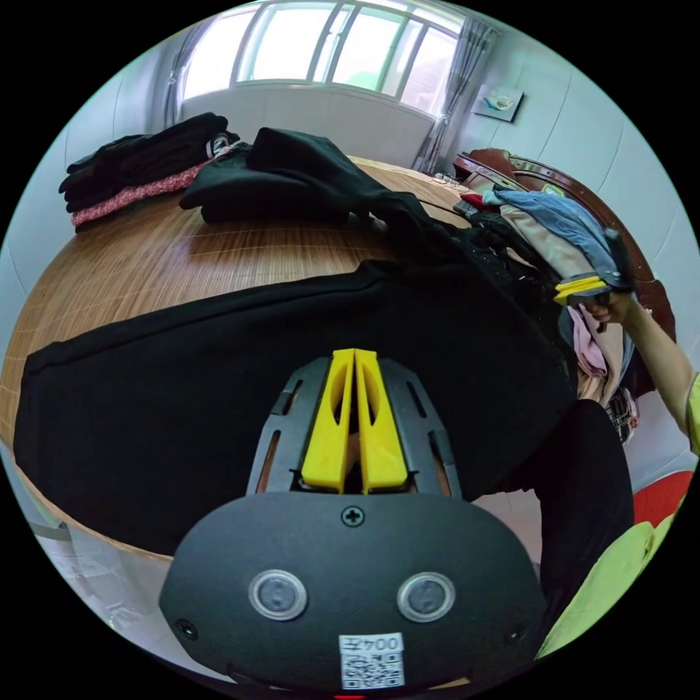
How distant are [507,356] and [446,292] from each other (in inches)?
6.50

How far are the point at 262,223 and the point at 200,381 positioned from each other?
1.463ft

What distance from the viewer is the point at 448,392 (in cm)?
26.5

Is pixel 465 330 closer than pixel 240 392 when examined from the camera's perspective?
No

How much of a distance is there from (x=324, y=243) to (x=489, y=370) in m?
0.427

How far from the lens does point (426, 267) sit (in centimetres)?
36.3

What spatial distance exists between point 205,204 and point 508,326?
726 mm

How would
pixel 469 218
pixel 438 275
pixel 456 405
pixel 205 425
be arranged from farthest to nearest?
pixel 469 218 → pixel 438 275 → pixel 456 405 → pixel 205 425

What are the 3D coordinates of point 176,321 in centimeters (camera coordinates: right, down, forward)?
(-25.5, -5.1, 23.1)

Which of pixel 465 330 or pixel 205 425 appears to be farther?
pixel 465 330

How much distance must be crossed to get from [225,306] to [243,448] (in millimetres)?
198

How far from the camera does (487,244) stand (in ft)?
2.149

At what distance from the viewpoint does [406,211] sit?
1.223 feet

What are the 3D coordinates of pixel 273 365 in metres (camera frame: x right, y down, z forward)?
(-0.093, 0.010, 0.235)

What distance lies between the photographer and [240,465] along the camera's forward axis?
172mm

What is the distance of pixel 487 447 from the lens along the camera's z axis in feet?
0.759

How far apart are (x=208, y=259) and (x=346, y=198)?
13.63 inches

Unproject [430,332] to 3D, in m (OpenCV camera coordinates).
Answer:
(0.125, -0.040, 0.311)

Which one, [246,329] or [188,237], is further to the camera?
[188,237]

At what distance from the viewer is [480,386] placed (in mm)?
277

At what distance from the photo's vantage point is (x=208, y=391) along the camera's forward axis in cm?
20.0

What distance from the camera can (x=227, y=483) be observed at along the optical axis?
160 millimetres

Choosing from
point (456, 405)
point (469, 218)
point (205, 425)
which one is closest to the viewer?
point (205, 425)
